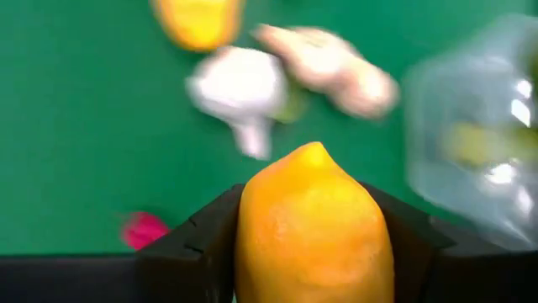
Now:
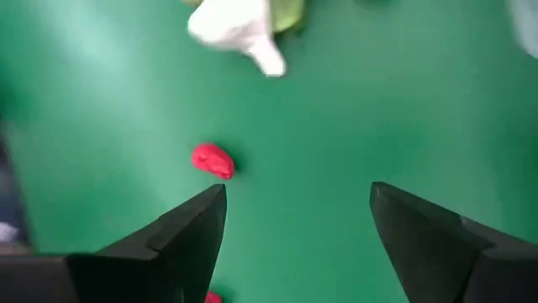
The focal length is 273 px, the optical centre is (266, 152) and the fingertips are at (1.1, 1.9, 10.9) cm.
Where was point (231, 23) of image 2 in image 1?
[235, 94]
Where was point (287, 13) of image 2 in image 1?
[290, 109]
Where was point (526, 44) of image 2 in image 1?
[418, 190]
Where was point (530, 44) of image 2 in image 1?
[421, 191]
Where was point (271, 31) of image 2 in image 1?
[270, 117]
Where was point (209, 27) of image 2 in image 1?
[216, 89]
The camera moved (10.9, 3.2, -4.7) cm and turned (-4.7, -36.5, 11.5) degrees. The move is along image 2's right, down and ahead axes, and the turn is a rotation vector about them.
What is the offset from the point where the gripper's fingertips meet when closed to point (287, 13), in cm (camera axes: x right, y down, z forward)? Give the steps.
Same point in image 1: (290, 109)
Lens distortion: small
Corrected for the turn = (290, 109) rotated by (4.7, 36.5, -11.5) degrees = (492, 40)
Shift in x = 492 - 287 = 205 px
Pixels from centre = 492 - 266 = 226 px
Depth = (focal length · move right - pixels from centre · move ahead) / shift = (273 · 10.9 - 226 · (-4.7)) / 205 = (2975.7 - (-1062.2)) / 205 = 4037.9 / 205 = 19.7 cm
Right of the camera = (x - centre x) · depth / focal length = (287 - 266) · 19.7 / 273 = 1.5 cm
Down from the camera = (y - centre y) · depth / focal length = (13 - 152) · 19.7 / 273 = -10.0 cm
Offset = (right, down, depth) - fingertips = (1.5, -10.0, 19.7) - (1.1, 1.9, 10.9) = (0.4, -11.9, 8.8) cm
Would closing now pinch that exact spot? no
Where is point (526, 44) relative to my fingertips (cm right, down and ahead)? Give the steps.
Same point in image 1: (418, 190)
Lens distortion: small
Corrected for the turn = (418, 190) rotated by (4.7, 36.5, -11.5) degrees = (875, 99)
Shift in x = 875 - 526 = 349 px
Pixels from centre = 875 - 266 = 609 px
Depth = (focal length · move right - pixels from centre · move ahead) / shift = (273 · 10.9 - 609 · (-4.7)) / 349 = (2975.7 - (-2862.3)) / 349 = 5838 / 349 = 16.7 cm
Right of the camera ≈ 16.1 cm
Down from the camera ≈ -6.7 cm
Offset = (right, down, depth) - fingertips = (16.1, -6.7, 16.7) - (1.1, 1.9, 10.9) = (15.0, -8.6, 5.8) cm
Would closing now pinch that exact spot? no
